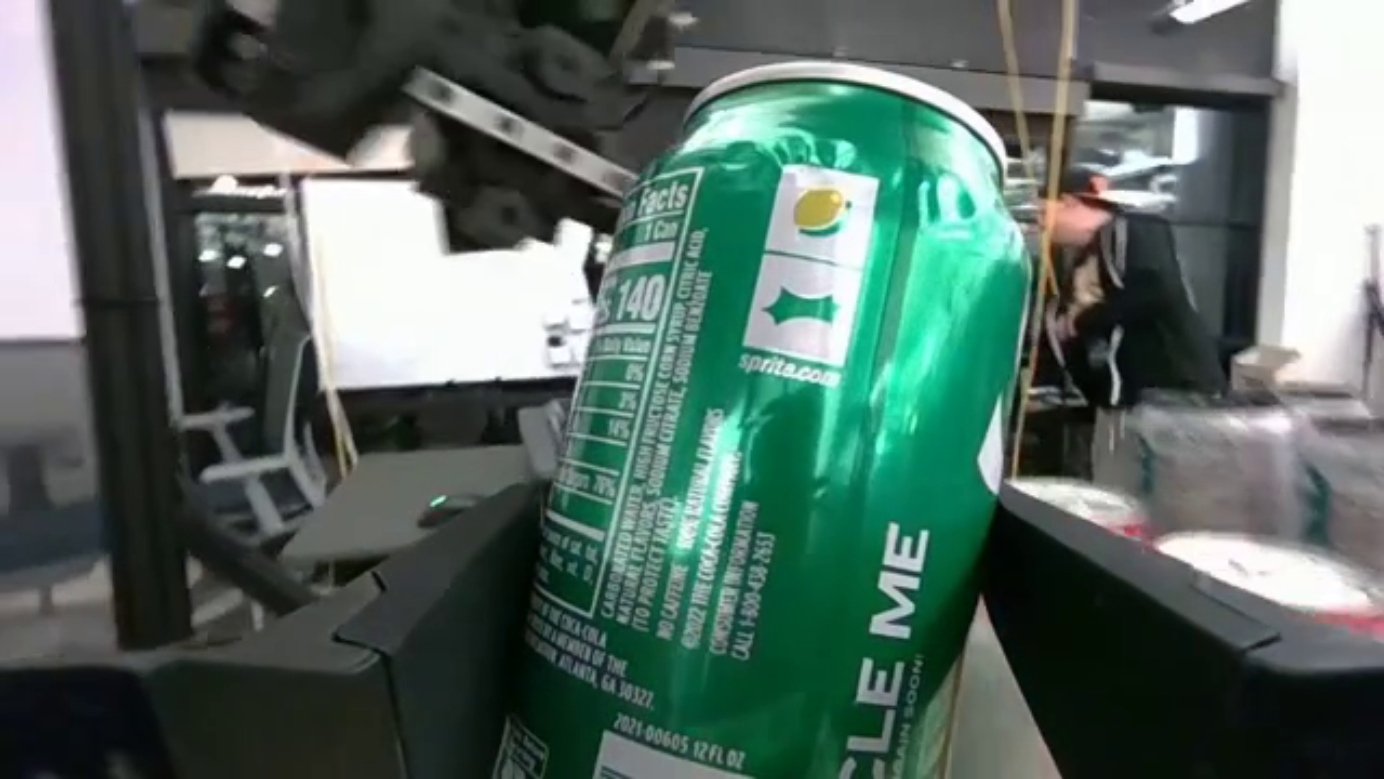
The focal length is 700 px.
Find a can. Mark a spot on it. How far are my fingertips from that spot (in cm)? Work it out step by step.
Where the fingertips would meet: pixel (774, 507), depth ≈ 10.9 cm
Can: pixel (783, 433), depth ≈ 7.7 cm
Forward = object depth − fingertip depth = 7.7 − 10.9 = -3.2 cm
Right of the fingertips ≈ -0.2 cm
Down from the fingertips ≈ -1.3 cm
Distance = √(forward² + right² + down²) = √((-3.2)² + (-0.2)² + (-1.3)²) = 3.5 cm
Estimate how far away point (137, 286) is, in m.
0.484
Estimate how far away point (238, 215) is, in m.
3.126
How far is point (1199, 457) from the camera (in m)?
0.296
